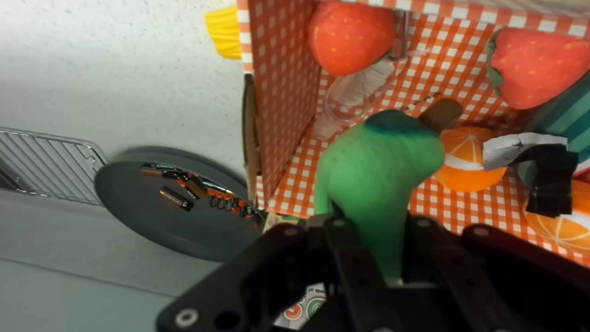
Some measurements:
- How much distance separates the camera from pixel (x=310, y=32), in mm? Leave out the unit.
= 199
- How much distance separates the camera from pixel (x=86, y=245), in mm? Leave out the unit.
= 599
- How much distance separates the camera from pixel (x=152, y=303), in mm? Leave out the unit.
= 552
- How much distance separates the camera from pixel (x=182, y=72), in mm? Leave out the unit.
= 310
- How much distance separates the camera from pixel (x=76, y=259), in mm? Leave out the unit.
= 588
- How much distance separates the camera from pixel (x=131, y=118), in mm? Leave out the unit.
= 378
